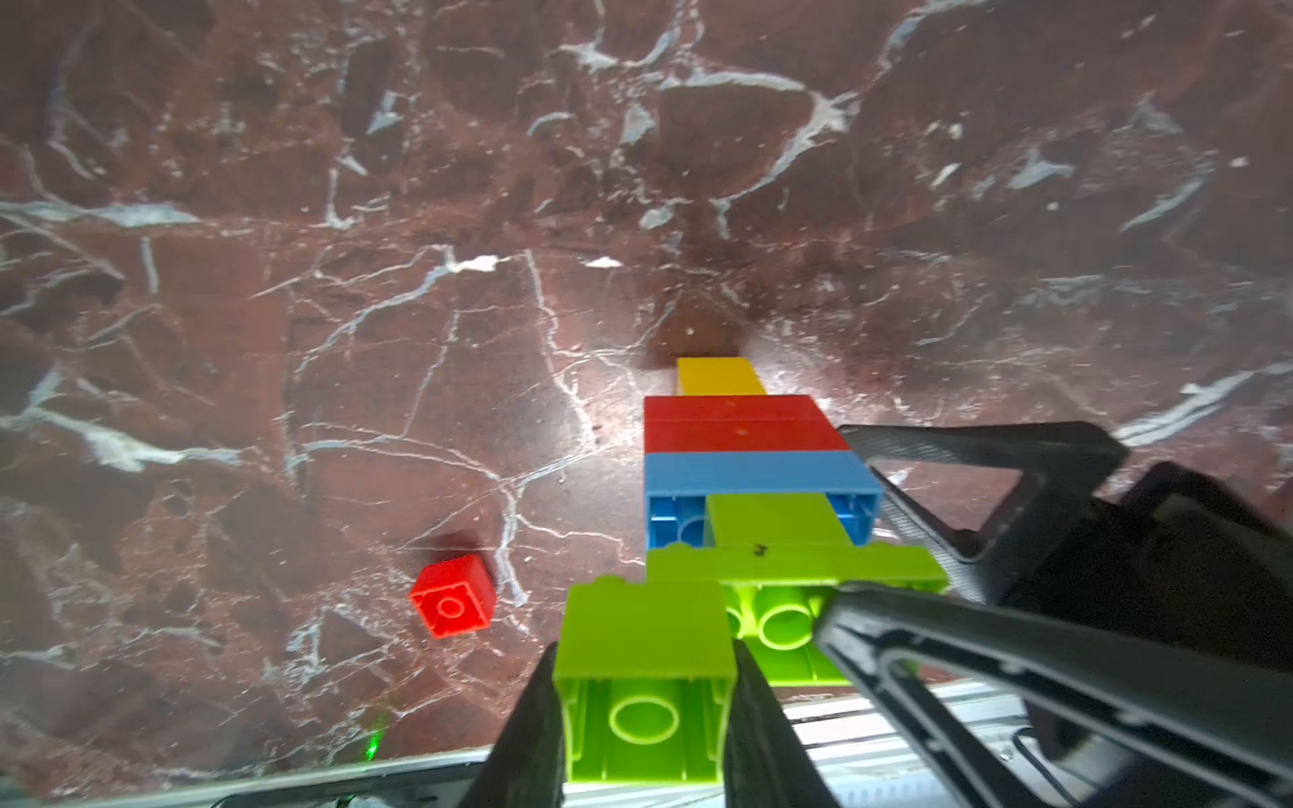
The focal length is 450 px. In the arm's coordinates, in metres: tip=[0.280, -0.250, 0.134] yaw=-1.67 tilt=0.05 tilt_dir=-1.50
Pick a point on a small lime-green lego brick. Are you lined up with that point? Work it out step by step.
Small lime-green lego brick: at (644, 675)
Spot straight below the gripper: (646, 659)
Gap right in the image ~ -0.001 m
Gap up in the image ~ 0.014 m, after correcting for the viewing angle (in raw pixels, the point is below the landing spot)
Image right, in the arm's axes = (cos(yaw), sin(yaw)) = (cos(-1.67), sin(-1.67)) = (-0.099, -0.995)
Image up, in the arm's axes = (-sin(yaw), cos(yaw)) = (0.995, -0.099)
Move = gap right * image right + gap up * image up = -0.001 * (-0.099, -0.995) + 0.014 * (0.995, -0.099) = (0.014, 0.000) m
Target = tip + move = (0.280, -0.250) + (0.014, 0.000) = (0.294, -0.250) m
Length of the move = sqrt(0.014**2 + 0.000**2) = 0.014 m
Lined up (within 0.02 m)? 0.014 < 0.02, so yes
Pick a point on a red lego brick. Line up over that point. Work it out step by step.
Red lego brick: at (455, 598)
Spot straight below the gripper: (646, 659)
Gap right in the image ~ -0.093 m
Gap up in the image ~ -0.103 m, after correcting for the viewing angle (in raw pixels, the point is above the landing spot)
Image right, in the arm's axes = (cos(yaw), sin(yaw)) = (cos(-1.67), sin(-1.67)) = (-0.099, -0.995)
Image up, in the arm's axes = (-sin(yaw), cos(yaw)) = (0.995, -0.099)
Move = gap right * image right + gap up * image up = -0.093 * (-0.099, -0.995) + (-0.103) * (0.995, -0.099) = (-0.093, 0.103) m
Target = tip + move = (0.280, -0.250) + (-0.093, 0.103) = (0.187, -0.147) m
Length of the move = sqrt((-0.093)**2 + 0.103**2) = 0.139 m
Already lined up (within 0.02 m)? 0.139 >= 0.02, so no
